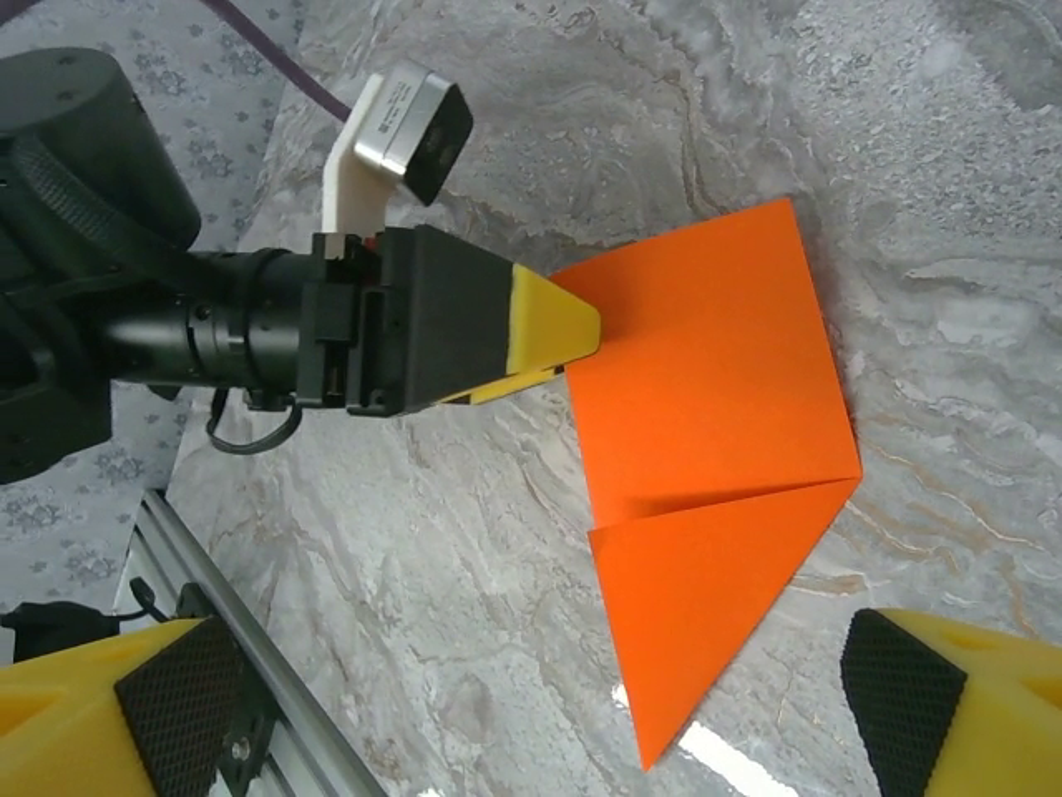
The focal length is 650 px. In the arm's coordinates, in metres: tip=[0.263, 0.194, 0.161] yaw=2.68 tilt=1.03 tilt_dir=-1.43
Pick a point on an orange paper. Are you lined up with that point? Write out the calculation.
Orange paper: at (720, 457)
Going straight down, the gripper lands at: (879, 628)
Offset right in the image ≈ -0.038 m
Offset up in the image ≈ 0.059 m
Image right, in the arm's axes = (cos(yaw), sin(yaw)) = (cos(2.68), sin(2.68)) = (-0.895, 0.445)
Image up, in the arm's axes = (-sin(yaw), cos(yaw)) = (-0.445, -0.895)
Move = offset right × image right + offset up × image up = -0.038 × (-0.895, 0.445) + 0.059 × (-0.445, -0.895) = (0.008, -0.070) m
Target = tip + move = (0.263, 0.194) + (0.008, -0.070) = (0.271, 0.124) m
Distance to move = √(0.008² + (-0.070)²) = 0.070 m
Lined up (within 0.02 m)? 0.070 ≥ 0.02, so no
